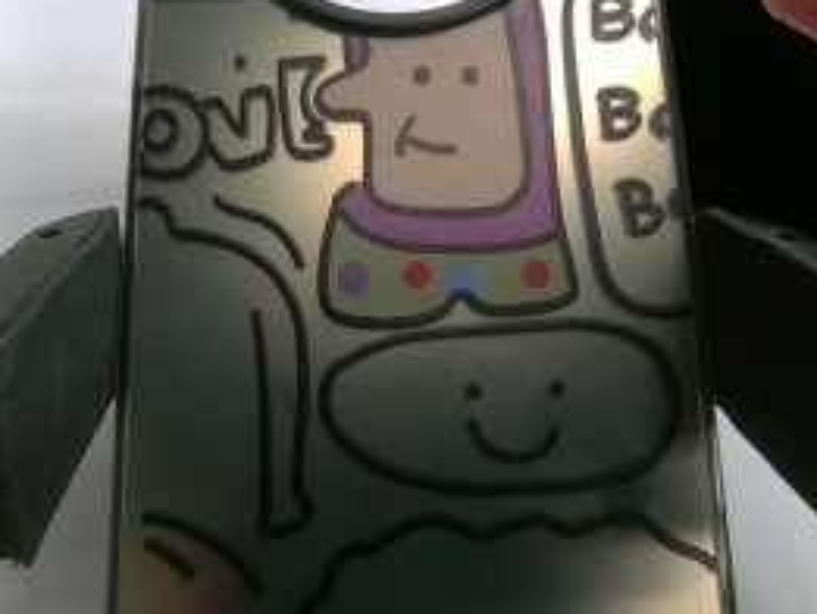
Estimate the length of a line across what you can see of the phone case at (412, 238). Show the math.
Real size ≈ 7.2 cm
Opposite edges: (129, 238), (687, 238)
Size in the image = 687 − 129 = 558 px
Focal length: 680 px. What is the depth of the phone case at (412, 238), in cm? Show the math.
Distance = focal length × real size ÷ size in the image = 680 × 7.2 ÷ 558 = 8.8 cm
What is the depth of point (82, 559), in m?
0.114
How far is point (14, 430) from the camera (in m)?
0.066
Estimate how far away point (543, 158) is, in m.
0.089
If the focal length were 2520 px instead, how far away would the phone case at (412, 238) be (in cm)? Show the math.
Distance = focal length × real size ÷ size in the image = 2520 × 7.2 ÷ 558 = 32.5 cm
